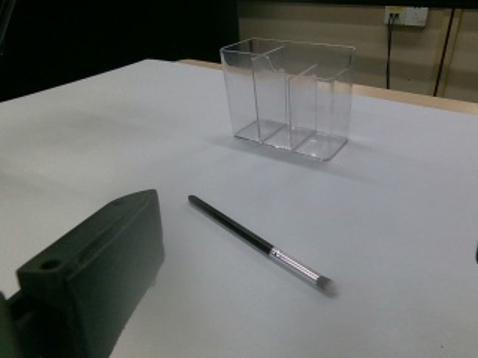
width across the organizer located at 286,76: 13.3 centimetres
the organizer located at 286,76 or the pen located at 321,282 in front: the pen
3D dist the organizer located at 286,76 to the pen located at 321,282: 19.0 centimetres
